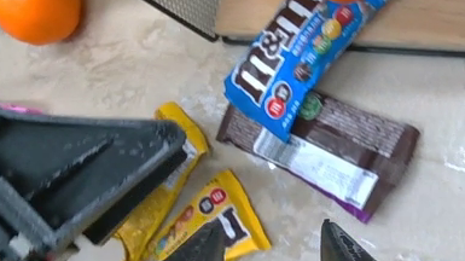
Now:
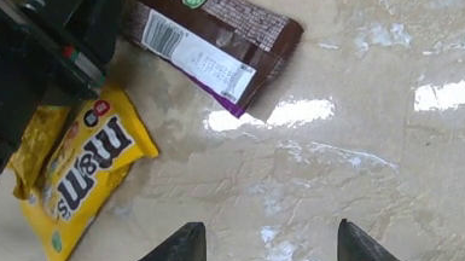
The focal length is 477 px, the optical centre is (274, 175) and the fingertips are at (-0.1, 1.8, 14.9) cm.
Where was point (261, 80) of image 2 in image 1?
[384, 186]
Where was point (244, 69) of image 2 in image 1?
[366, 175]
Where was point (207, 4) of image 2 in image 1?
[321, 114]
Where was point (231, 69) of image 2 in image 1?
[354, 176]
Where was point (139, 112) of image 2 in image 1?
[253, 204]
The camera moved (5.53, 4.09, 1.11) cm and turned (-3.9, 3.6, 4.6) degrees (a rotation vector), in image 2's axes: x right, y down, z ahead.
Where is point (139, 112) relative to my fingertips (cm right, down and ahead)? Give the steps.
In image 1: (253, 204)
Lens distortion: small
Without the rotation = (253, 204) rotated by (3.9, -3.6, -4.6) degrees = (224, 174)
Parallax in x = 224 − 139 = 85 px
Pixels from centre = 224 − 274 = -50 px
Depth = (focal length × move right − pixels from centre × move ahead) ÷ parallax = (477 × 5.53 − (-50) × 1.11) ÷ 85 = (2637.81 − (-55.5)) ÷ 85 = 2693.31 ÷ 85 = 31.7 cm
Right of the camera = (x − centre x) × depth ÷ focal length = (139 − 274) × 31.7 ÷ 477 = -9.0 cm
Down from the camera = (y − centre y) × depth ÷ focal length = (112 − 175) × 31.7 ÷ 477 = -4.2 cm
From the fingertips = (right, down, depth) − fingertips = (-9.0, -4.2, 31.7) − (-0.1, 1.8, 14.9) = (-8.9, -6.0, 16.8) cm
If I closed now, would that point be between the fingertips? no
